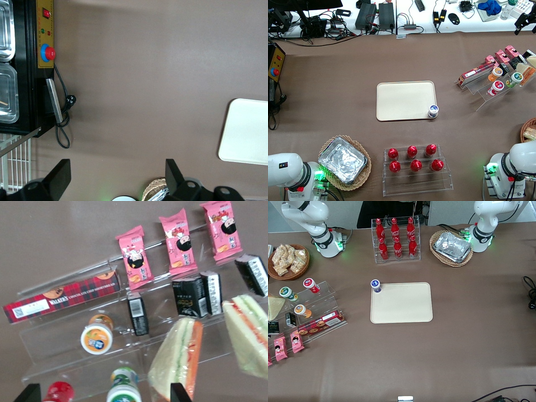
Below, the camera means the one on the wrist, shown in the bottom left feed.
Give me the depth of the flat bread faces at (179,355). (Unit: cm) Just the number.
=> 35.4
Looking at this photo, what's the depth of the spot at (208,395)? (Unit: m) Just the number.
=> 0.605
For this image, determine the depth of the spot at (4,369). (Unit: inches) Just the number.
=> 22.5
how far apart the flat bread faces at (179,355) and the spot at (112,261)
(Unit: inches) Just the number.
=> 11.0
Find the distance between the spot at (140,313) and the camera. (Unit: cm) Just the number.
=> 40.7
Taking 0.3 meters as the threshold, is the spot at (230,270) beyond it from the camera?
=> Yes.
